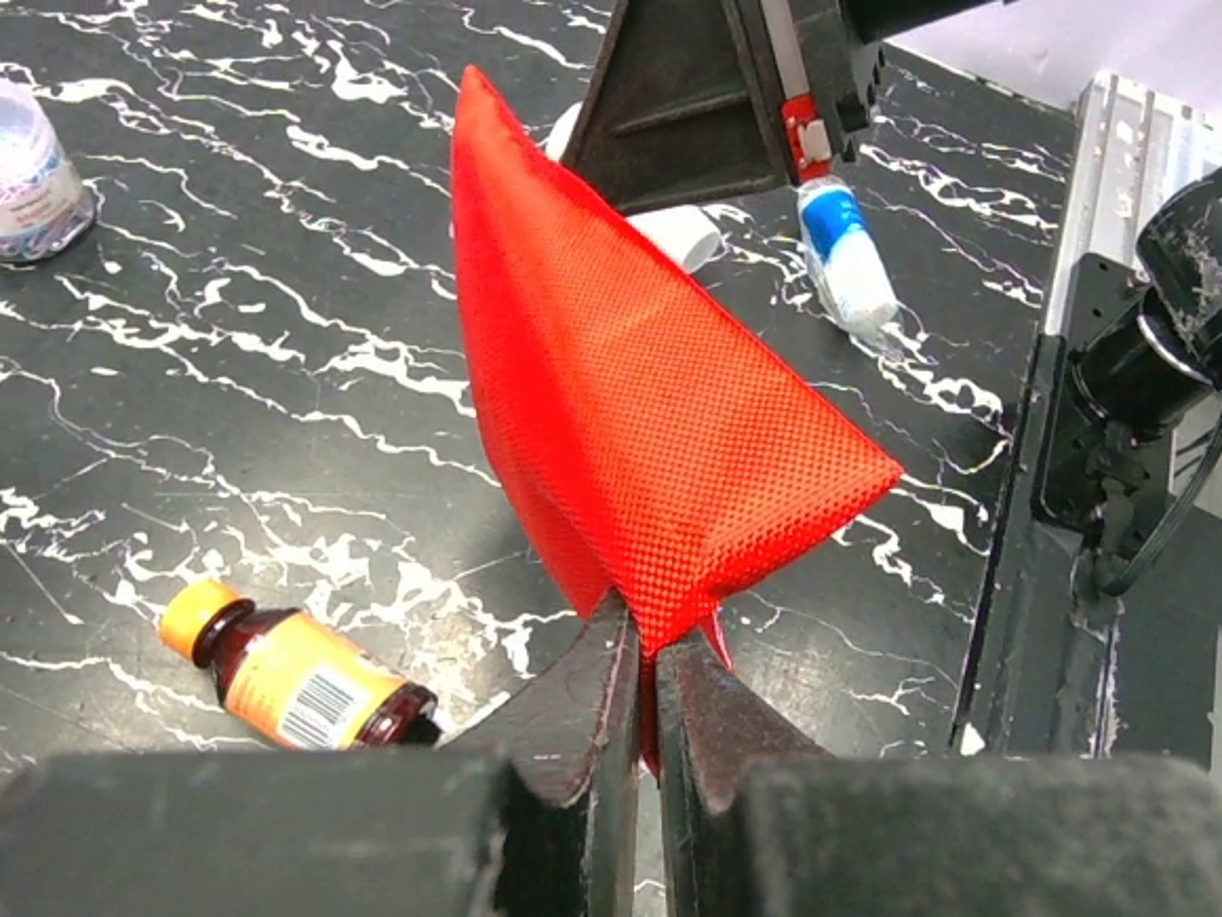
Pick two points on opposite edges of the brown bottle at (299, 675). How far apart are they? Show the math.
Actual size ≈ 4.0 cm
Endpoints: (263, 734), (328, 630)
Size in pixels = √((328 - 263)² + (734 - 630)²) = 123 px
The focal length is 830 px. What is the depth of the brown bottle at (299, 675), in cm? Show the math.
Depth = focal length × actual size / size in pixels = 830 × 4.0 / 123 = 27.0 cm
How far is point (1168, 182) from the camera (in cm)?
56.4
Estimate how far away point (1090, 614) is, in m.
0.403
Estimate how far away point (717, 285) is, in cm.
44.8
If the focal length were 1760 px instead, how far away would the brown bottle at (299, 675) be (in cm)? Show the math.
Depth = focal length × actual size / size in pixels = 1760 × 4.0 / 123 = 57.2 cm
